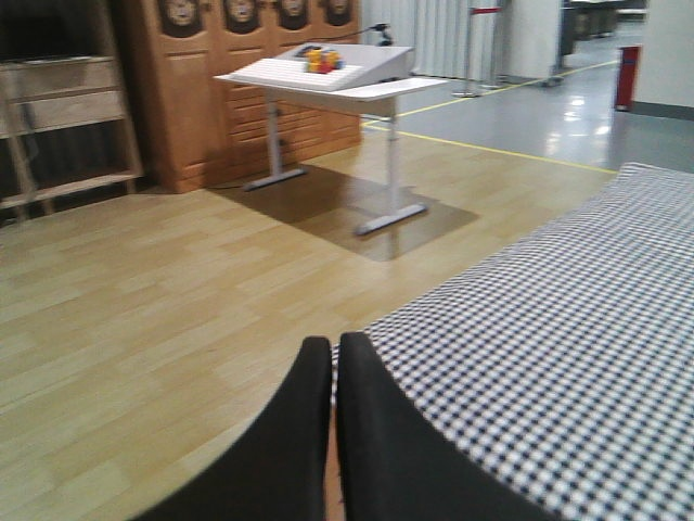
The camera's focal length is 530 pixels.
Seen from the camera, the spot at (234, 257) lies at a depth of 2.41 m.
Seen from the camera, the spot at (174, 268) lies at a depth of 2.35 m.
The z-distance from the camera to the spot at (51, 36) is 2.94 m.
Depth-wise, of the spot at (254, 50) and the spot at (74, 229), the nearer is the spot at (74, 229).
